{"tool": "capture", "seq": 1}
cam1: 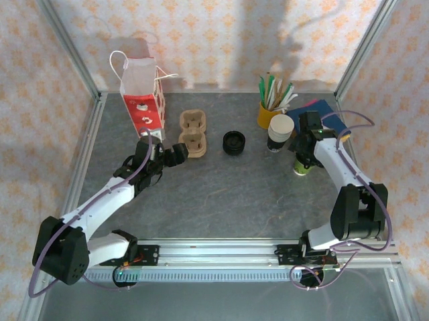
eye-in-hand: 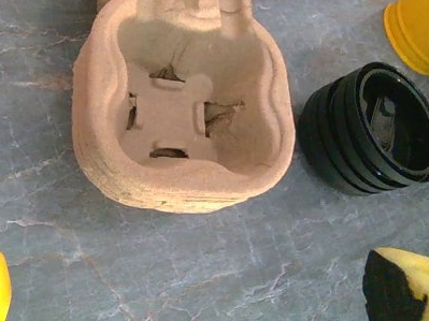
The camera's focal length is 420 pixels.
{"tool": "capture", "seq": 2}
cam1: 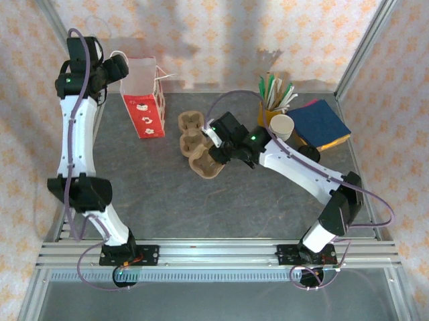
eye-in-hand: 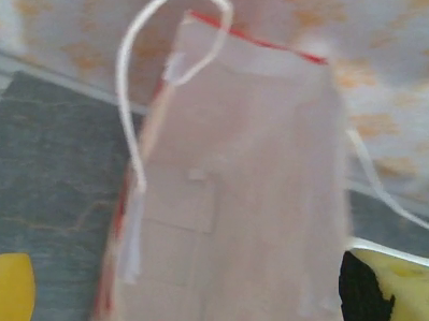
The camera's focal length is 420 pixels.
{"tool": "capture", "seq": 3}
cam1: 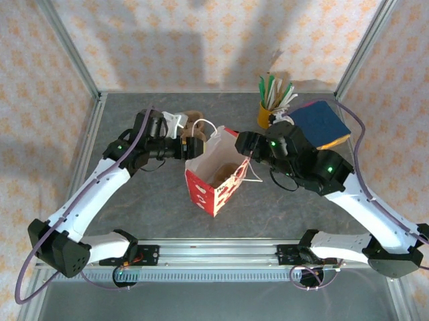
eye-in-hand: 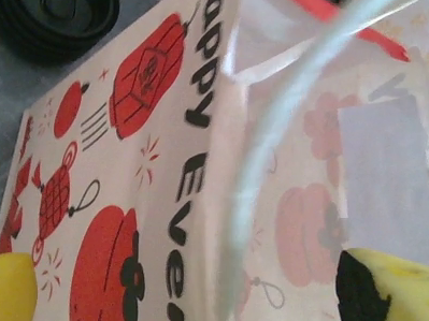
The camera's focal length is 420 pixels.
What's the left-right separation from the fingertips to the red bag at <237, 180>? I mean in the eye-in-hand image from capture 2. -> Right by 5.9 cm
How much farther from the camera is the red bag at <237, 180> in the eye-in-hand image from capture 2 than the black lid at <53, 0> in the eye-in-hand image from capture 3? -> 13.1 cm
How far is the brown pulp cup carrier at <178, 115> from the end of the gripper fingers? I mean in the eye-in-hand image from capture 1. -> 15.2 cm
